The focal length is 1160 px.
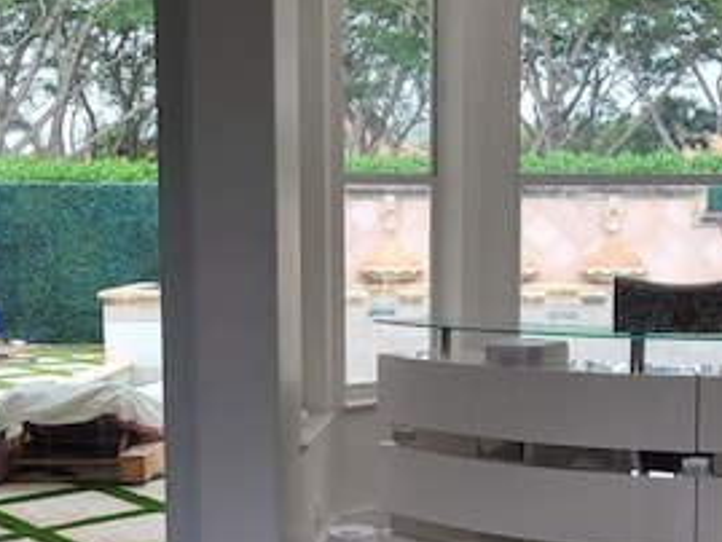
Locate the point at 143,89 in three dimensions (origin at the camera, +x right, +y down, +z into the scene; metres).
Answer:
(-0.72, -0.60, 4.01)

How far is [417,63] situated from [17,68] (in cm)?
223

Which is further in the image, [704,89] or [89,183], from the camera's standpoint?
[704,89]

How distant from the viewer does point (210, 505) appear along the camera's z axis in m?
3.85

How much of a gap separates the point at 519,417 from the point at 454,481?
35 centimetres

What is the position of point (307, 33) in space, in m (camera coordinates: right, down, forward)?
(-0.22, -1.00, 5.01)

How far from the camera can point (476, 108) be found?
18.8ft

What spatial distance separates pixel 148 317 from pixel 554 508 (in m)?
1.52

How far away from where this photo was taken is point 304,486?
14.8ft

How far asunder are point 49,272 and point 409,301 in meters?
2.13

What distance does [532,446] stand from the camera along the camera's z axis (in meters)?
3.85

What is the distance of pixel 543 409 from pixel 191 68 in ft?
5.14

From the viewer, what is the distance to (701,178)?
5.77 m

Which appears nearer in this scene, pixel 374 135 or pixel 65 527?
pixel 65 527

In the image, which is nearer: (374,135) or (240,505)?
(240,505)

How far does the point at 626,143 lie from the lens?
229 inches

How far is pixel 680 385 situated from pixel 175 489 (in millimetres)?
1754

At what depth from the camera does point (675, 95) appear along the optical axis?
5.80 metres

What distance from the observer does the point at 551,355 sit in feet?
12.6

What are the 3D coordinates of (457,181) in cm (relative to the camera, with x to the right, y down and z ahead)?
(48, -44, 573)

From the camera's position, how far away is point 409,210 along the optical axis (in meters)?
5.70
